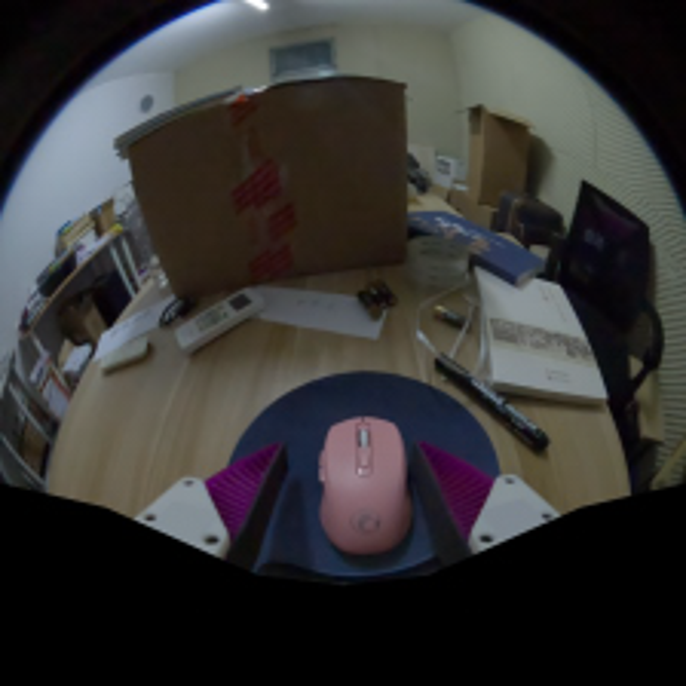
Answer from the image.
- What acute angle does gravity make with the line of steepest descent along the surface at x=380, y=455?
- About 74 degrees.
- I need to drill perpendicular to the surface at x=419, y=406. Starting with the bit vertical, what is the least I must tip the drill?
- About 0 degrees.
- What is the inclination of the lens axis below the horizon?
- About 44 degrees.
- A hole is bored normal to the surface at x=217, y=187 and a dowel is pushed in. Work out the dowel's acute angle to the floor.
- About 0 degrees.
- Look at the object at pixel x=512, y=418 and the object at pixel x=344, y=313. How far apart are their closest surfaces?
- About 3.2 in.
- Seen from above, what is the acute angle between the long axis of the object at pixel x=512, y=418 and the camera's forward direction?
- About 33 degrees.
